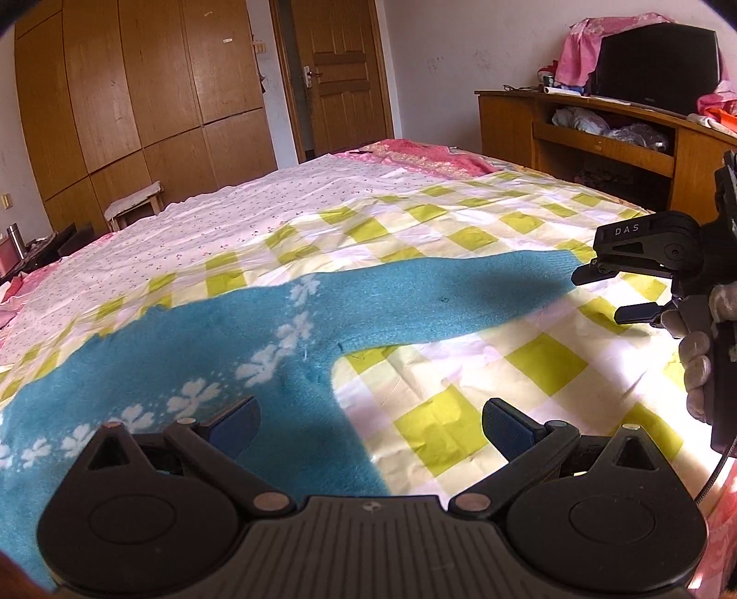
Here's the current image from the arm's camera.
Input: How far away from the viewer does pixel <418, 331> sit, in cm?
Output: about 29.1 centimeters
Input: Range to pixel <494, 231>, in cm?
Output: about 48.1 centimeters
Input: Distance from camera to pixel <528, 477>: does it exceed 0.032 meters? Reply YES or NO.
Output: YES
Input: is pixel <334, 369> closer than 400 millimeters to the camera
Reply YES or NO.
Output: YES
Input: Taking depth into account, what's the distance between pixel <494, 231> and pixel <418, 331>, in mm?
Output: about 278 millimeters
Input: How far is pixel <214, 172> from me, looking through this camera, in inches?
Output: about 75.9 inches
